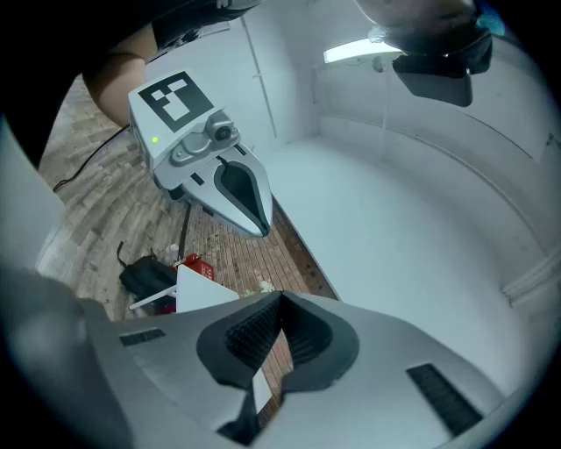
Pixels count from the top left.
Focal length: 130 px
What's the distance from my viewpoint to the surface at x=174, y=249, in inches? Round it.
Close to 40 inches.

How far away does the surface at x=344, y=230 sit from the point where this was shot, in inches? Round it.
Looks like 36 inches.

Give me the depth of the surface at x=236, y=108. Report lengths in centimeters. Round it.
Roughly 156 centimeters from the viewpoint.

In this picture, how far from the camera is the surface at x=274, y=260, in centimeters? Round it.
It's roughly 105 centimeters from the lens.

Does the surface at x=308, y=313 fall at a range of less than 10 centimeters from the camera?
Yes

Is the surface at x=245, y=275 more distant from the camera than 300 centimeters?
No

